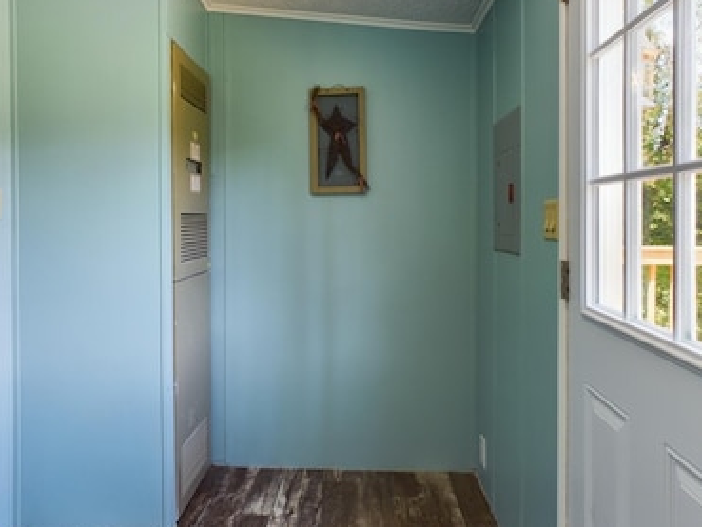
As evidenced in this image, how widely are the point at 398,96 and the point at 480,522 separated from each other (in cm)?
188

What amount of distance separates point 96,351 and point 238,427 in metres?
0.89

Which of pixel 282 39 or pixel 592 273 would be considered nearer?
pixel 592 273

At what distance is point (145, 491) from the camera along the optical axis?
6.60 ft

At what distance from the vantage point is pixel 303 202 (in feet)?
7.99

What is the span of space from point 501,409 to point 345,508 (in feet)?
2.56

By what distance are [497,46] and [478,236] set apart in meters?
0.88

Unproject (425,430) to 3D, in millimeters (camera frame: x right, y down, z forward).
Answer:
(351, 779, 2592)

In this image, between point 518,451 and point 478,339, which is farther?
point 478,339

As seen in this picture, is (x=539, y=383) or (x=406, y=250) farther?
(x=406, y=250)

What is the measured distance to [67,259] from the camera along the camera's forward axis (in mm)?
1850

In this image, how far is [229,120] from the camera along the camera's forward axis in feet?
7.77

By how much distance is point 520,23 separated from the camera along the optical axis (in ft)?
5.52

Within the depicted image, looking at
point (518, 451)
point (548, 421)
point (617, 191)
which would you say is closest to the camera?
point (617, 191)

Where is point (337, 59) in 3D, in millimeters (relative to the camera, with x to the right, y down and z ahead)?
(-68, -1017, 2356)

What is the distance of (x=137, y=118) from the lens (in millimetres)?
1797

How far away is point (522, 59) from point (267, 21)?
129 cm

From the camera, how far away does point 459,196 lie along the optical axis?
2.46 m

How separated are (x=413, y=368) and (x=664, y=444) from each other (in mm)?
1593

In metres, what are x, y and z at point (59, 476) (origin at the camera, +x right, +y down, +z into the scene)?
(-1.09, 0.77, 1.98)

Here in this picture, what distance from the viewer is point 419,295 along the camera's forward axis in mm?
2517

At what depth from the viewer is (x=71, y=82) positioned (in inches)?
69.3

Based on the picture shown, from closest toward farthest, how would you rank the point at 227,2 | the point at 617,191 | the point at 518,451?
1. the point at 617,191
2. the point at 518,451
3. the point at 227,2
